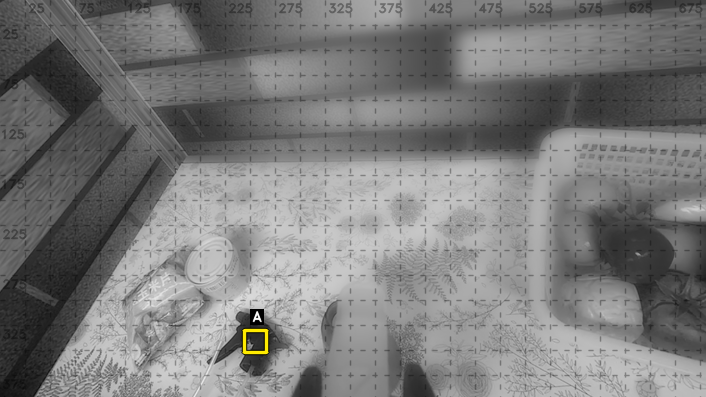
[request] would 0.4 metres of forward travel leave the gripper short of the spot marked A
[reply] no
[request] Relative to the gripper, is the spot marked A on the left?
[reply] yes
